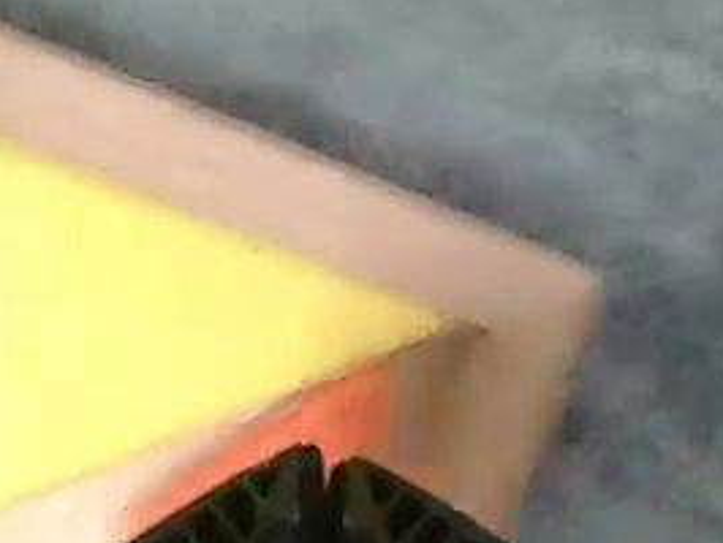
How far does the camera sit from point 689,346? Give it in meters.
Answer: Estimated at 0.143 m.
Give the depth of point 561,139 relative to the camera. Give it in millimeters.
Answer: The depth is 139 mm.
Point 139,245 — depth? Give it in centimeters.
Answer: Looks like 13.7 cm.
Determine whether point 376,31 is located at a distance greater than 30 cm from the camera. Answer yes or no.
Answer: No
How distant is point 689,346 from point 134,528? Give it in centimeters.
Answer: About 6.9 cm, straight-line.
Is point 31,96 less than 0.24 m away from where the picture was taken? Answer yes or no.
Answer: Yes
